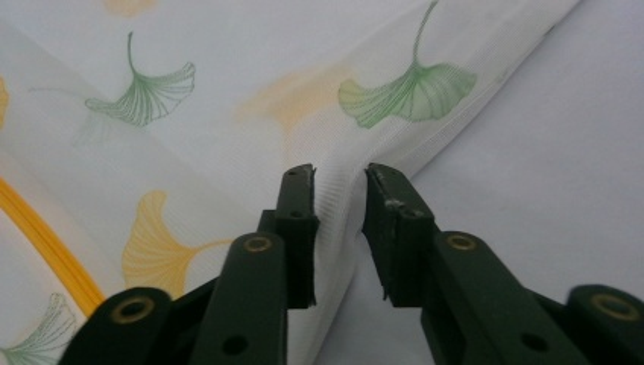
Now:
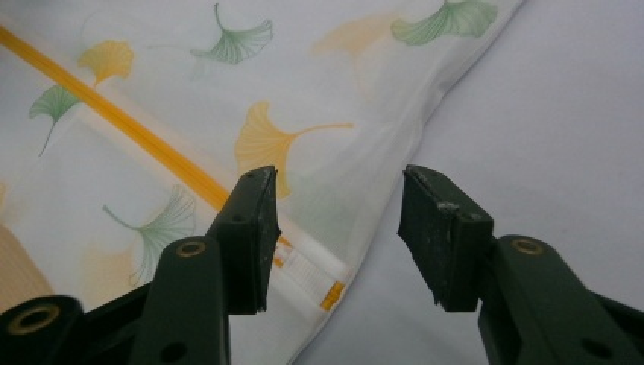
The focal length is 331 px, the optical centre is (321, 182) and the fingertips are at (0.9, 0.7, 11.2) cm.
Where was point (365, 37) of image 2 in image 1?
[304, 103]
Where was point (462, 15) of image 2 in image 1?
[422, 89]
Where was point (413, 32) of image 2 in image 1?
[367, 105]
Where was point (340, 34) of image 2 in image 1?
[275, 94]
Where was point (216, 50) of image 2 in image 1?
[123, 102]
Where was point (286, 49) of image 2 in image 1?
[206, 110]
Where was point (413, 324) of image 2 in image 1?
out of view
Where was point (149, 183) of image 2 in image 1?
[24, 284]
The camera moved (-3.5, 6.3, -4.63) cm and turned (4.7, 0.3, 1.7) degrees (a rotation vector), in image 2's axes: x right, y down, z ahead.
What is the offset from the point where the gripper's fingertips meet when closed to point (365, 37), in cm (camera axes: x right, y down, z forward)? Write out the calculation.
In image 1: (304, 103)
Lens distortion: small
Corrected for the turn = (304, 103) rotated by (-4.7, -0.3, -1.7) degrees = (301, 132)
Parallax in y = 132 - 37 = 95 px
Pixels from centre = 132 - 182 = -50 px
Depth = (focal length * move down - pixels from centre * move ahead) / parallax = (331 * 6.3 - (-50) * (-4.63)) / 95 = (2085.3 - 231.5) / 95 = 1853.8 / 95 = 19.5 cm
Right of the camera = (x - centre x) * depth / focal length = (365 - 321) * 19.5 / 331 = 2.6 cm
Down from the camera = (y - centre y) * depth / focal length = (37 - 182) * 19.5 / 331 = -8.5 cm
From the fingertips = (right, down, depth) - fingertips = (2.6, -8.5, 19.5) - (0.9, 0.7, 11.2) = (1.7, -9.2, 8.3) cm
Between the fingers? no
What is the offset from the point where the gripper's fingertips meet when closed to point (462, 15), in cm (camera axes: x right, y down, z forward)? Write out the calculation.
In image 1: (422, 89)
Lens distortion: small
Corrected for the turn = (422, 89) rotated by (-4.7, -0.3, -1.7) degrees = (416, 115)
Parallax in y = 115 - 15 = 100 px
Pixels from centre = 115 - 182 = -67 px
Depth = (focal length * move down - pixels from centre * move ahead) / parallax = (331 * 6.3 - (-67) * (-4.63)) / 100 = (2085.3 - 310.21) / 100 = 1775.09 / 100 = 17.8 cm
Right of the camera = (x - centre x) * depth / focal length = (462 - 321) * 17.8 / 331 = 7.6 cm
Down from the camera = (y - centre y) * depth / focal length = (15 - 182) * 17.8 / 331 = -9.0 cm
From the fingertips = (right, down, depth) - fingertips = (7.6, -9.0, 17.8) - (0.9, 0.7, 11.2) = (6.7, -9.7, 6.6) cm
Between the fingers? no
